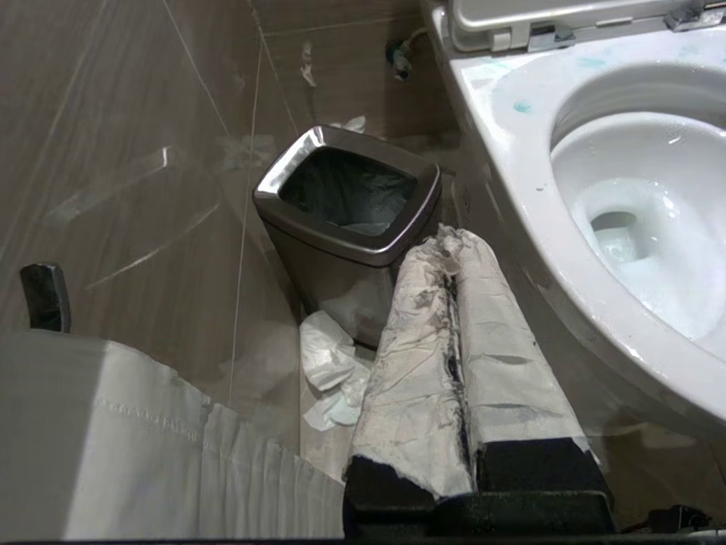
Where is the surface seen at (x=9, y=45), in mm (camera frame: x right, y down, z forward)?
(-197, -127, 292)

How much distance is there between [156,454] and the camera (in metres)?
0.197

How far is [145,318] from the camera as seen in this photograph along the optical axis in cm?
40.0

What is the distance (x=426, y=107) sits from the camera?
1.048 m

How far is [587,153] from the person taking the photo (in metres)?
0.576

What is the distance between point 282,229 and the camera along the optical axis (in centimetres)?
63.9

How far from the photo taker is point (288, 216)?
62.1cm

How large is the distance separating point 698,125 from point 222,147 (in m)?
0.569

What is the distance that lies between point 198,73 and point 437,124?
25.04 inches

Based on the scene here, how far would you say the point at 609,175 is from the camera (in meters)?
0.613

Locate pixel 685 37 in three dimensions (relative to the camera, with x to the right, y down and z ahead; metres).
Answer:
(0.363, -0.265, 0.531)

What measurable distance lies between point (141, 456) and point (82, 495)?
26mm

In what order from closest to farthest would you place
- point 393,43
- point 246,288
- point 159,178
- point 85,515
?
point 85,515
point 159,178
point 246,288
point 393,43

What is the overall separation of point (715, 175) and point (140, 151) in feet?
2.023

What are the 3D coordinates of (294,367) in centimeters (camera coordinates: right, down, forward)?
(-10.8, 15.1, 79.6)

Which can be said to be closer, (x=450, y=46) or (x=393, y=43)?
(x=450, y=46)

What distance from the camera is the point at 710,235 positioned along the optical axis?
0.555 meters

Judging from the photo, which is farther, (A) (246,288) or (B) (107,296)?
(A) (246,288)

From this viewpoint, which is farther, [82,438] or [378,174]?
[378,174]

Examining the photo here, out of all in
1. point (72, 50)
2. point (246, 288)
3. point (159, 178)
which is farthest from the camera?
point (246, 288)

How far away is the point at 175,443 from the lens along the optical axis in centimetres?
21.0

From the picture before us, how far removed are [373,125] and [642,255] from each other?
65.0cm

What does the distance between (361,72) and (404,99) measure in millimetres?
111
